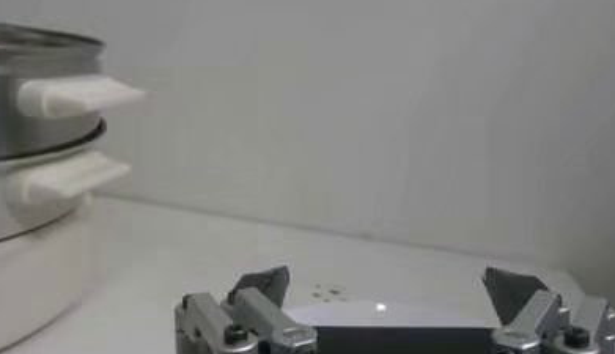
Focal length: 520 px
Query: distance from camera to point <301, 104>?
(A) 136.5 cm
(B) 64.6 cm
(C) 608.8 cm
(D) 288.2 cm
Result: B
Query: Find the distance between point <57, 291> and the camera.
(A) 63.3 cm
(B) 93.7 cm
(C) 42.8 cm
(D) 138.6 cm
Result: C
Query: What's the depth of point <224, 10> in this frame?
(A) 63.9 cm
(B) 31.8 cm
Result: A
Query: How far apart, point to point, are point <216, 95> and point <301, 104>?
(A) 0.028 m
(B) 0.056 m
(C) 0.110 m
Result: C
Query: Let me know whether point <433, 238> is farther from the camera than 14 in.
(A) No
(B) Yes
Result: B
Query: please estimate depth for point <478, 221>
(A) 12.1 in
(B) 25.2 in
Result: B
